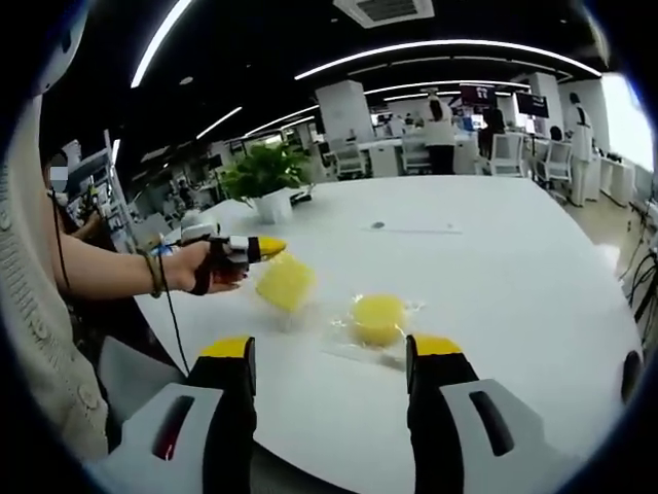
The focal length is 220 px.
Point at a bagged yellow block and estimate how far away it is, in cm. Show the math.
Pixel: (286, 283)
Endpoints: (274, 305), (299, 261)
Apparent span = sqrt((299 - 274)^2 + (305 - 261)^2) = 51 px
Physical span: about 8.6 cm
Depth = focal length * physical span / apparent span = 220 * 8.6 / 51 = 37.1 cm
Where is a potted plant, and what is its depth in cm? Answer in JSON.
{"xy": [259, 179], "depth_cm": 71.8}
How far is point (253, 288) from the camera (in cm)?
50.5
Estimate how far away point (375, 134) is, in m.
5.285
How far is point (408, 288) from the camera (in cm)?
38.2
